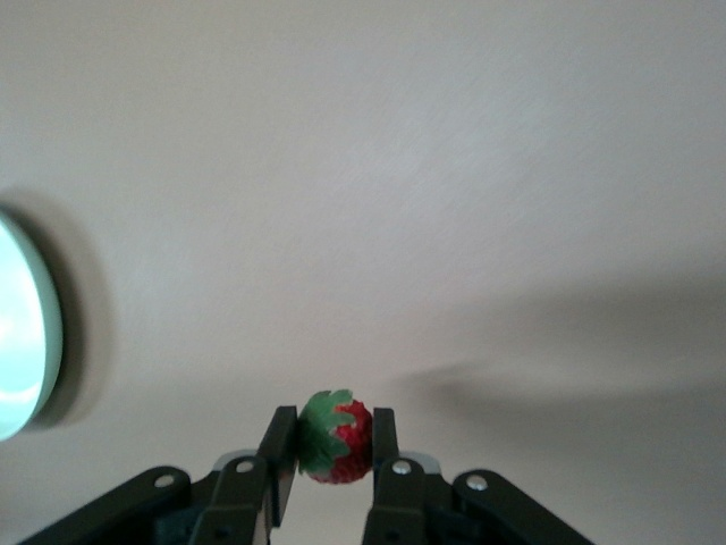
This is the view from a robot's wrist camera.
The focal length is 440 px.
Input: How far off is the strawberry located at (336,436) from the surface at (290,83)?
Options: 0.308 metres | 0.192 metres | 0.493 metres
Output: 0.192 metres
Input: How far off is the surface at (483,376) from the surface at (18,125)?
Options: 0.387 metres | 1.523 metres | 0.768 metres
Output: 0.387 metres
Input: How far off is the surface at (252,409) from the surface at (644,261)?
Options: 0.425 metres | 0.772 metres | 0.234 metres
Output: 0.234 metres
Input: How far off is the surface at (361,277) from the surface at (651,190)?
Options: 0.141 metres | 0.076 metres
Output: 0.141 metres
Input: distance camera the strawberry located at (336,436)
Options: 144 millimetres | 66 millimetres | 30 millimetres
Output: 144 millimetres
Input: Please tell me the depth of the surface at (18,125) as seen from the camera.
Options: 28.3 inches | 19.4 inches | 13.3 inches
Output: 13.3 inches
